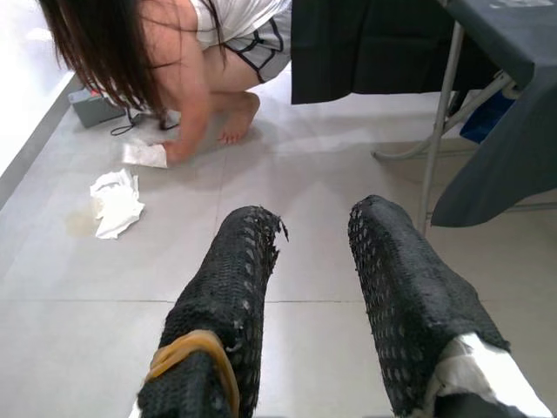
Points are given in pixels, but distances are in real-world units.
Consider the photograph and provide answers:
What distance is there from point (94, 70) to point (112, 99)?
0.093 m

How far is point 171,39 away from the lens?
88.6 cm

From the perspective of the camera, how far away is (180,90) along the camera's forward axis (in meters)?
0.980

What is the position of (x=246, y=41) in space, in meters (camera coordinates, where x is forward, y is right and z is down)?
(1.045, -0.092, -0.488)

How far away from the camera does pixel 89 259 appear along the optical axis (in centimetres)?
108.2

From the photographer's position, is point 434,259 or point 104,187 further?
point 104,187

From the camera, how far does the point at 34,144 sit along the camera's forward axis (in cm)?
135.1

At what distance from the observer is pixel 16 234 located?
3.775ft

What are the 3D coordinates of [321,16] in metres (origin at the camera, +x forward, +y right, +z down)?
(1.026, 0.129, -0.551)

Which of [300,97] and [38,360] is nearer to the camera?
[38,360]

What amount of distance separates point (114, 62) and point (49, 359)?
30.80 inches

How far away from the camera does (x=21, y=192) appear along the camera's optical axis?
49.79 inches

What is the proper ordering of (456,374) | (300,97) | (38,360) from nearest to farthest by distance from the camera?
(456,374), (38,360), (300,97)

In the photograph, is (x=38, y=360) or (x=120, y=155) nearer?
(x=38, y=360)

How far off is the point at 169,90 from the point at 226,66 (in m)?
0.199

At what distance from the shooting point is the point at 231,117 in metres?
1.377

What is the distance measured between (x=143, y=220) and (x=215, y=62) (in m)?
0.554

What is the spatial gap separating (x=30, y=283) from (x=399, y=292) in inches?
49.36

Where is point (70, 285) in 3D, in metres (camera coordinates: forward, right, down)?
(1.030, -0.606, 0.234)

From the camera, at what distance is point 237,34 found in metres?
1.023

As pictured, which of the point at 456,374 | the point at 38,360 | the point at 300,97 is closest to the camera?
the point at 456,374

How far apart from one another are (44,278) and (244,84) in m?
0.854

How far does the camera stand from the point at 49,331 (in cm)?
95.4
